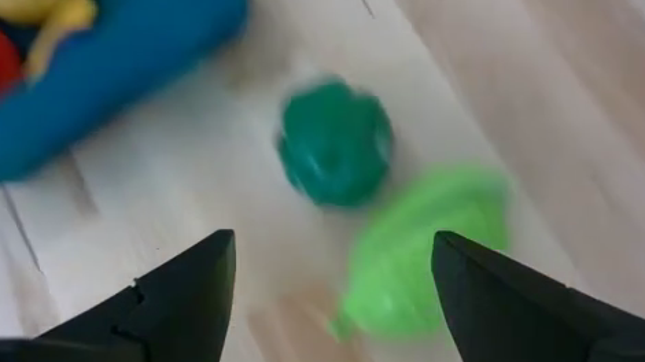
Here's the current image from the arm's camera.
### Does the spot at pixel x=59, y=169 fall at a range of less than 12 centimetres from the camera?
No.

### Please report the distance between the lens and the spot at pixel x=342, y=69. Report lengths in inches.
8.7 inches.

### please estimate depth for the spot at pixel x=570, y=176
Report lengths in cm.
20.7 centimetres.

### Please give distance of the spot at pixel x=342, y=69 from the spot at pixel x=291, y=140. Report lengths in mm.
57 millimetres.

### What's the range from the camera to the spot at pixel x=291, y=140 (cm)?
18.5 centimetres.

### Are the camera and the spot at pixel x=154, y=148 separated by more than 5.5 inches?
Yes.

